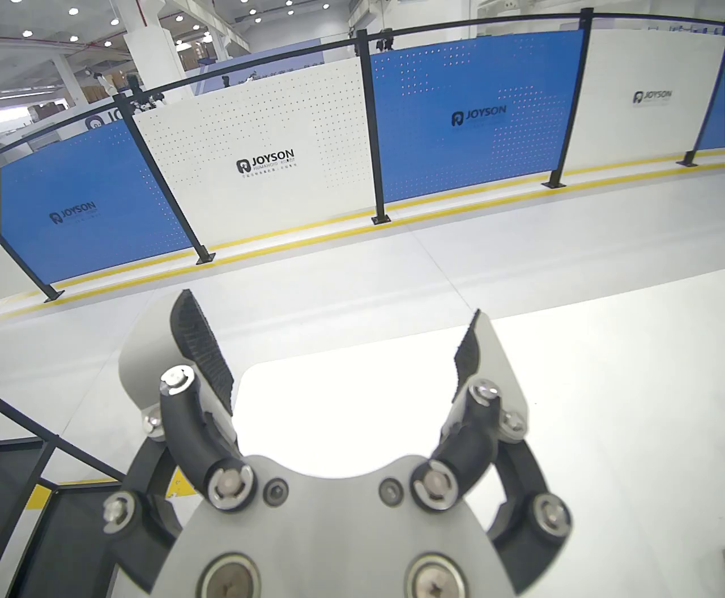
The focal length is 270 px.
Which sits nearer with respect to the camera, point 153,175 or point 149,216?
point 153,175

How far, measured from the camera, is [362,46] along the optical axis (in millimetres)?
1487

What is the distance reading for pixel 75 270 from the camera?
2060mm

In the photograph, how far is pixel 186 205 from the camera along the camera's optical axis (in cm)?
193.3

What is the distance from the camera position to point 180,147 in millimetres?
1686

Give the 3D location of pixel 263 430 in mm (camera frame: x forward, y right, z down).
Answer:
(387, -115, 185)

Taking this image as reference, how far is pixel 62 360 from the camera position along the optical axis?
1560mm

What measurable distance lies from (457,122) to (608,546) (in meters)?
2.209

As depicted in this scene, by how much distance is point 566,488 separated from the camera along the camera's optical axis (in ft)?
0.894

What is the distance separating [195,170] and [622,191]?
10.076 feet

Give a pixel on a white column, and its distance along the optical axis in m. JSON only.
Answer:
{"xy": [153, 51], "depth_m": 2.877}

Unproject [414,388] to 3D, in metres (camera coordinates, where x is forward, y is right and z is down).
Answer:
(0.396, 0.106, 0.127)

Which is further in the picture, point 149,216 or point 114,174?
point 149,216

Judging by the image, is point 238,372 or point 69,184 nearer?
point 238,372

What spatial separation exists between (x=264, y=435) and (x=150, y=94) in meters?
2.035

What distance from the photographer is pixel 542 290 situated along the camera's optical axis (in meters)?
1.321

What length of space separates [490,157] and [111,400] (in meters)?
2.819

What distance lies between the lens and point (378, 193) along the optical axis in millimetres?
2026
